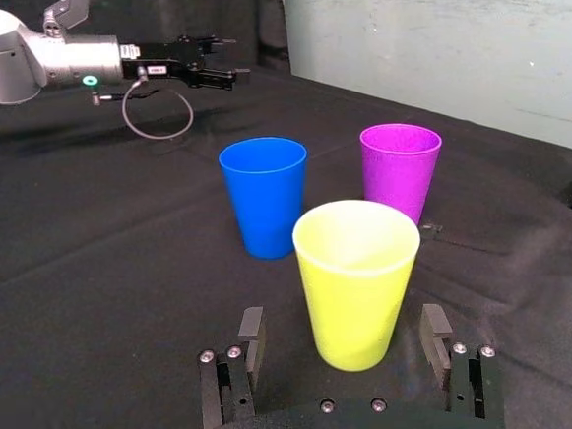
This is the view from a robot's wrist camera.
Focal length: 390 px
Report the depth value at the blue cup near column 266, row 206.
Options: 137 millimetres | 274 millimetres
274 millimetres
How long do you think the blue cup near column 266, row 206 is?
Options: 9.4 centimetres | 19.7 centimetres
9.4 centimetres
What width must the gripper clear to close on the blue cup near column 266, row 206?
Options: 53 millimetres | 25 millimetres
53 millimetres
